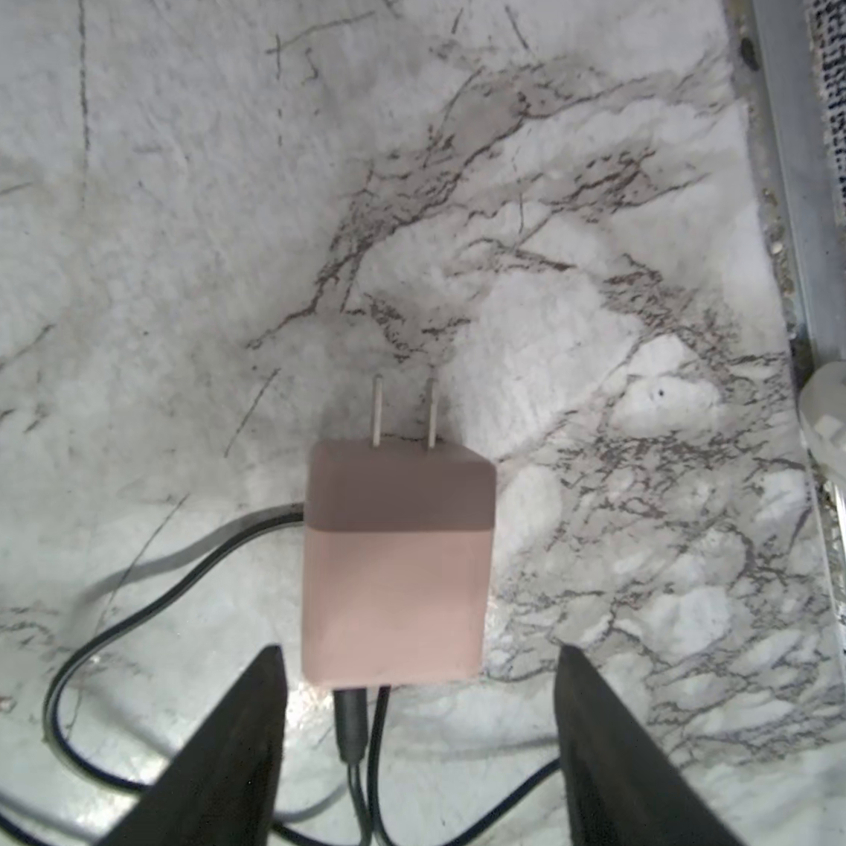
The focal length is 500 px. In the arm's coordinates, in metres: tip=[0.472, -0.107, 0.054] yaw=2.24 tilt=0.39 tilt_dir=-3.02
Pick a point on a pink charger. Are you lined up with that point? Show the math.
Pink charger: at (396, 567)
Going straight down, the gripper lands at: (416, 643)
Offset right in the picture ≈ -0.005 m
Offset up in the picture ≈ 0.017 m
Picture right, in the arm's axes = (cos(yaw), sin(yaw)) = (cos(2.24), sin(2.24)) = (-0.620, 0.784)
Picture up, in the arm's axes = (-sin(yaw), cos(yaw)) = (-0.784, -0.620)
Move = offset right × picture right + offset up × picture up = -0.005 × (-0.620, 0.784) + 0.017 × (-0.784, -0.620) = (-0.010, -0.014) m
Goal = tip + move = (0.472, -0.107) + (-0.010, -0.014) = (0.462, -0.121) m
Distance to move = √((-0.010)² + (-0.014)²) = 0.017 m
Lined up (within 0.02 m)? 0.017 < 0.02, so yes
